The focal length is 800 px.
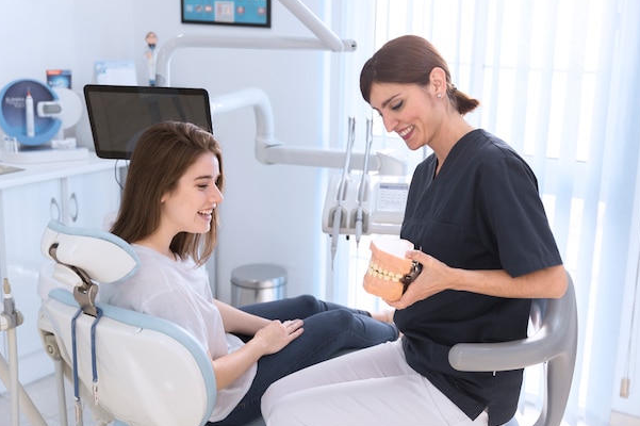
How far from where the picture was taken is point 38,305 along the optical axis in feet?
9.24

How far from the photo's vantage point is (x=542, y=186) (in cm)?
255

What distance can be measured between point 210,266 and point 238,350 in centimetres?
172

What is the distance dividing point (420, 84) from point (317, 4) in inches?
57.3

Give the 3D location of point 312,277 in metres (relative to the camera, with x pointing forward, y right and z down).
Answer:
(3.21, -0.03, 0.26)

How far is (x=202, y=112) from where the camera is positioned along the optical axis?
204 centimetres

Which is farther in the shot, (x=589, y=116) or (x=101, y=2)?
(x=101, y=2)

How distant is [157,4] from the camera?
3315 millimetres

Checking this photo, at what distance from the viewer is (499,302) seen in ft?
4.99

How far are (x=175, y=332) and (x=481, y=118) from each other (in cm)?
153

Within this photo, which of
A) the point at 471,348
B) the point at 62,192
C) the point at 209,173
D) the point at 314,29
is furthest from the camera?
the point at 62,192

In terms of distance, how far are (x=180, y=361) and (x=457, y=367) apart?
1.60 ft

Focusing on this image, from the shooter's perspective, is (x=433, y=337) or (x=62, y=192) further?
(x=62, y=192)

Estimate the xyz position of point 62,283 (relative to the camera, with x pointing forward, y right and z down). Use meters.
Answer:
(1.59, -0.51, 0.14)

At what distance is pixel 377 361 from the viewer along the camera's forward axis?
1.69 meters

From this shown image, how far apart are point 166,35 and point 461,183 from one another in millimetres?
2132

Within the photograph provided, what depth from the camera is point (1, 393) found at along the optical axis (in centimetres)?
275

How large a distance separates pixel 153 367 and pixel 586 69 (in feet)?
5.46

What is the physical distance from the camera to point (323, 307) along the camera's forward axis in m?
2.03

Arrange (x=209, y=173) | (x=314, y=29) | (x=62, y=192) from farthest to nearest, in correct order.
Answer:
(x=62, y=192) → (x=314, y=29) → (x=209, y=173)

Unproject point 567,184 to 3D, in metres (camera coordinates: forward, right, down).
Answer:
(2.52, 0.78, -0.09)

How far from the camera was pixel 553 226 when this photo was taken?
2566mm

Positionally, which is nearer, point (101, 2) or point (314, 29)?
point (314, 29)
